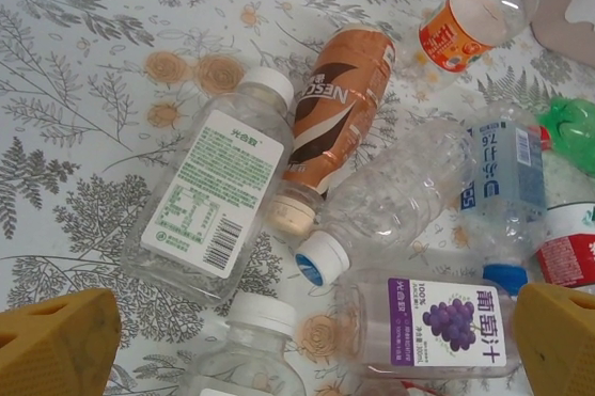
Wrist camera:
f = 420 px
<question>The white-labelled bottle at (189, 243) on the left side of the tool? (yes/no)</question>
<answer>yes</answer>
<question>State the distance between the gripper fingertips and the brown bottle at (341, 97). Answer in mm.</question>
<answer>215 millimetres</answer>
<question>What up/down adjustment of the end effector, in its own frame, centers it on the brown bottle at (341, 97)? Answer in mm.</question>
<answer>down: 21 millimetres</answer>
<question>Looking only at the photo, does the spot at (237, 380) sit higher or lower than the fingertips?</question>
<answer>lower</answer>
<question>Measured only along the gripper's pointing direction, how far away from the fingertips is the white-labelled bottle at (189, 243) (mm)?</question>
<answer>116 millimetres</answer>
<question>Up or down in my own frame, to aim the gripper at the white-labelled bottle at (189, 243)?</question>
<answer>down</answer>
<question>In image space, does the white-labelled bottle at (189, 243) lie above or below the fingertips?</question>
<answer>above</answer>
